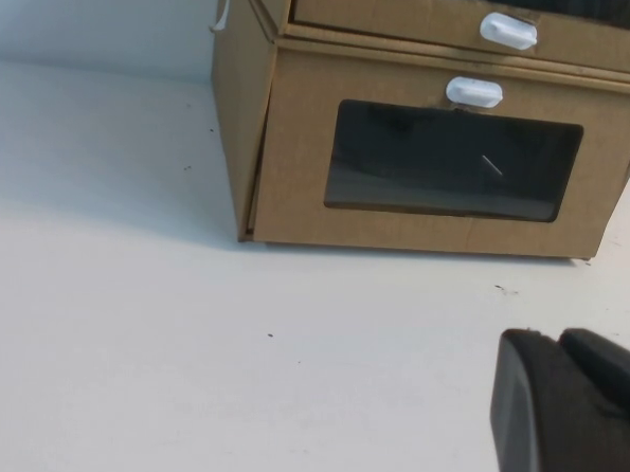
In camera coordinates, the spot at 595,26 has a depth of 400 millimetres.
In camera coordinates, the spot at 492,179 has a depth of 446 millimetres.
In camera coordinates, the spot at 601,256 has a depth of 513 millimetres.
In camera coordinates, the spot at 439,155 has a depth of 429 millimetres.
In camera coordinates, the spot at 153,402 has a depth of 296 millimetres.
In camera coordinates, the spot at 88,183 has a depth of 451 millimetres.
